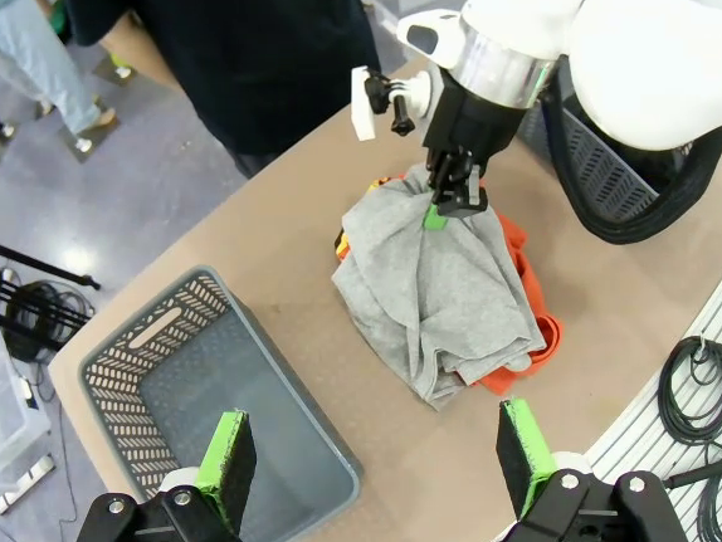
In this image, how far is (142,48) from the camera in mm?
594

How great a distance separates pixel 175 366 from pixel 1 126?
2.580 metres

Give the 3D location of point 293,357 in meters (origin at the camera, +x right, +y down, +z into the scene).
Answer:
(-0.086, 0.111, 0.574)

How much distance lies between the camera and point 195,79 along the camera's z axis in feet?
2.133

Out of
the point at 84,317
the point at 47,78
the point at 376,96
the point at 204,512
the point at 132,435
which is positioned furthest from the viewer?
the point at 47,78

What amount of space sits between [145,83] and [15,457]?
6.184ft

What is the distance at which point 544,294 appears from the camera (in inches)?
21.88

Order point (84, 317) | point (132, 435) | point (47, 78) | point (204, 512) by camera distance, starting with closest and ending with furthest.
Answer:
point (204, 512)
point (132, 435)
point (84, 317)
point (47, 78)

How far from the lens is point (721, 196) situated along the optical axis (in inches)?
22.07

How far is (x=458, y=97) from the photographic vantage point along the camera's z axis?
0.333 metres

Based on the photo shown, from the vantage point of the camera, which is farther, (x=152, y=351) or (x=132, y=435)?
(x=152, y=351)

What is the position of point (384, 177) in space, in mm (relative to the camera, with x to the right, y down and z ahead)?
(33, -132, 637)

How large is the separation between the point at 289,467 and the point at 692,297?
0.593 m

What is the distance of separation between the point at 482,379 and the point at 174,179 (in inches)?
64.19

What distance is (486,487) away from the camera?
0.492 m

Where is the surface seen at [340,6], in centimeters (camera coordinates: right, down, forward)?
(-3.2, -41.2, 63.1)

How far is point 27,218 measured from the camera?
1.846 metres

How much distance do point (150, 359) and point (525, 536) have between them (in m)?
0.583

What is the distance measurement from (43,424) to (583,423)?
190.2 centimetres

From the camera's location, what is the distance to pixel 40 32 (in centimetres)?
127.9

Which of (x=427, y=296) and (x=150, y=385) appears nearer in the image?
(x=427, y=296)

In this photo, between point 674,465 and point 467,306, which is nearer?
point 467,306

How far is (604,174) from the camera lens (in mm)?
508
